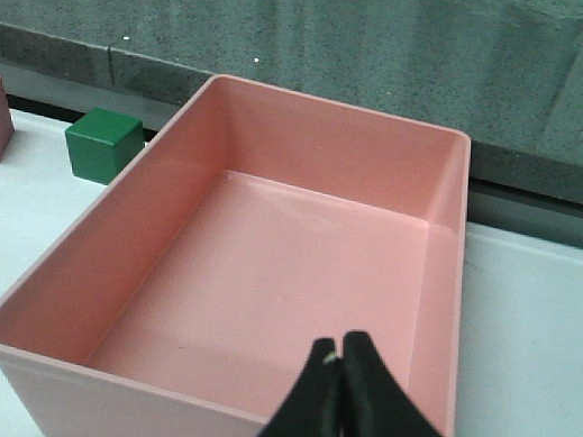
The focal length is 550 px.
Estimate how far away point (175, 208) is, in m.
0.466
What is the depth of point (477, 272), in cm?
51.2
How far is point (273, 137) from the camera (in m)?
0.529
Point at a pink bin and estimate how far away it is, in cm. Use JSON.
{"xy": [285, 274], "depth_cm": 46.6}
